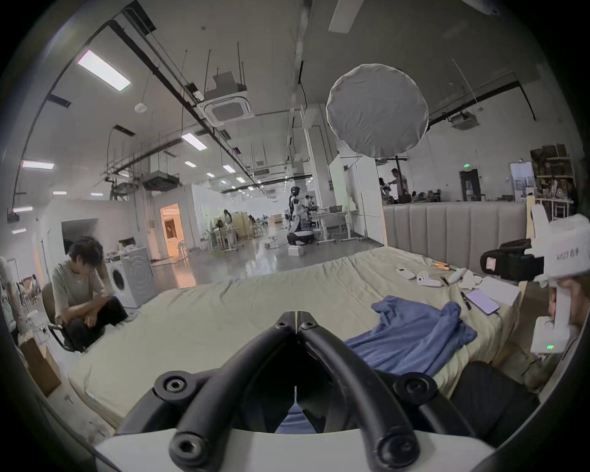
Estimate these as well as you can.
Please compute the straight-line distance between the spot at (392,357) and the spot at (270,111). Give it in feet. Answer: 24.7
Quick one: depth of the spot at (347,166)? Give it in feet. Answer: 14.2
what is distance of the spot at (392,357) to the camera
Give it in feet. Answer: 1.1
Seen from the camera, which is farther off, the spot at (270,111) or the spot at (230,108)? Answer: spot at (270,111)
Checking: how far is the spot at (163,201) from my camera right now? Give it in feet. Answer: 20.0
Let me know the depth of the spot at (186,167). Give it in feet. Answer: 21.1
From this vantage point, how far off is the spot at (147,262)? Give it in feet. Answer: 6.9
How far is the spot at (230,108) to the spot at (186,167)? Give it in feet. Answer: 16.8
